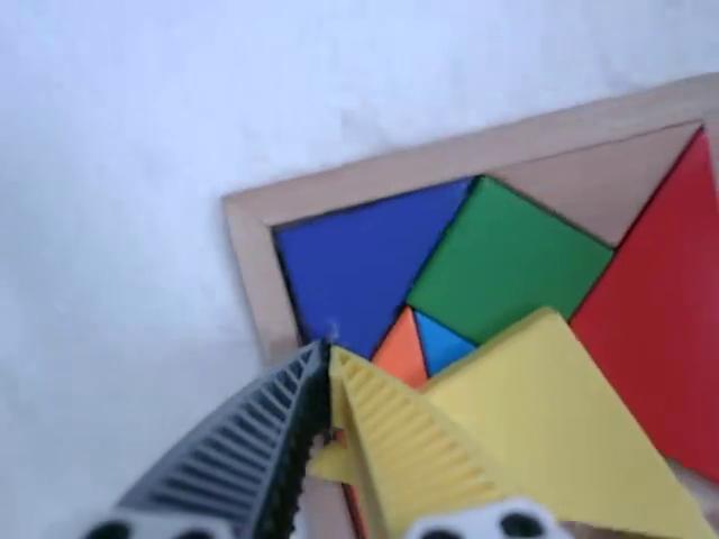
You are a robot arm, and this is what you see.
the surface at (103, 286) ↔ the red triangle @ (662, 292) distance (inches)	5
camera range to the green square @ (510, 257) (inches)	5
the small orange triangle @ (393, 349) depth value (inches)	5
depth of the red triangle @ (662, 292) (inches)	5
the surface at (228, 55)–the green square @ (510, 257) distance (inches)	3
